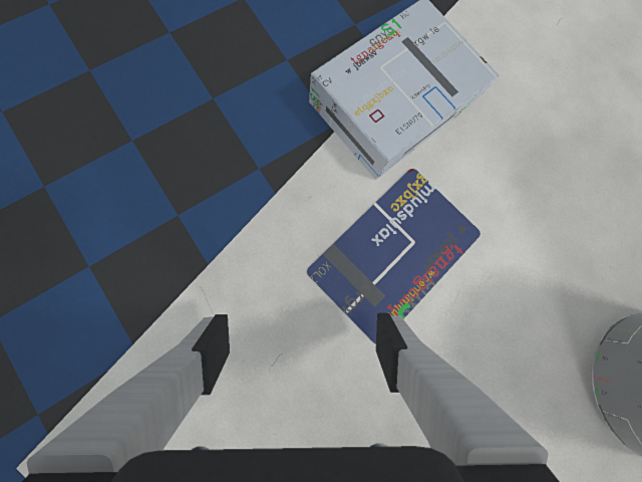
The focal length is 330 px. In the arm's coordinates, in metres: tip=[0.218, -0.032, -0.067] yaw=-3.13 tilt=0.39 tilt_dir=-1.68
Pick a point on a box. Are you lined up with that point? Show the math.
Box: at (399, 85)
Spot straight below the gripper: (302, 328)
Error right in the picture: about 0.049 m
Error up in the picture: about 0.120 m
Picture right, in the arm's axes = (cos(yaw), sin(yaw)) = (cos(-3.13), sin(-3.13)) = (-1.000, -0.012)
Picture up, in the arm's axes = (-sin(yaw), cos(yaw)) = (0.012, -1.000)
Move = error right * picture right + error up * picture up = 0.049 * (-1.000, -0.012) + 0.120 * (0.012, -1.000) = (-0.048, -0.121) m
Goal = tip + move = (0.218, -0.032) + (-0.048, -0.121) = (0.170, -0.153) m
Length of the move = sqrt((-0.048)^2 + (-0.121)^2) = 0.130 m
Lined up (within 0.02 m)? 0.130 >= 0.02, so no
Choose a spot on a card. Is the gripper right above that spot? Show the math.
Card: at (393, 253)
Spot straight below the gripper: (302, 328)
Error right in the picture: about 0.049 m
Error up in the picture: about 0.038 m
Picture right, in the arm's axes = (cos(yaw), sin(yaw)) = (cos(-3.13), sin(-3.13)) = (-1.000, -0.012)
Picture up, in the arm's axes = (-sin(yaw), cos(yaw)) = (0.012, -1.000)
Move = error right * picture right + error up * picture up = 0.049 * (-1.000, -0.012) + 0.038 * (0.012, -1.000) = (-0.049, -0.039) m
Goal = tip + move = (0.218, -0.032) + (-0.049, -0.039) = (0.169, -0.071) m
Length of the move = sqrt((-0.049)^2 + (-0.039)^2) = 0.063 m
Lined up (within 0.02 m)? 0.063 >= 0.02, so no
